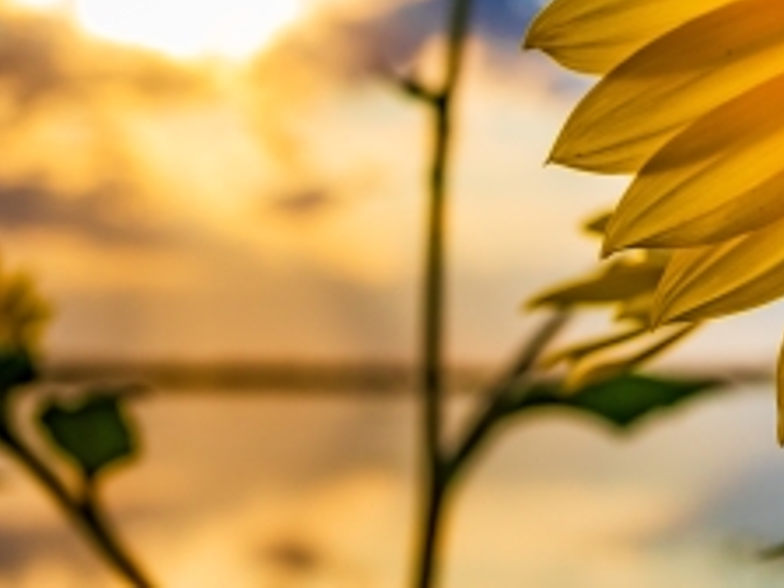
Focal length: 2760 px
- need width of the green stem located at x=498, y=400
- 0.4 cm
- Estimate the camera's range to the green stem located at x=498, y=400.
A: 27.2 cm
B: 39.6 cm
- B
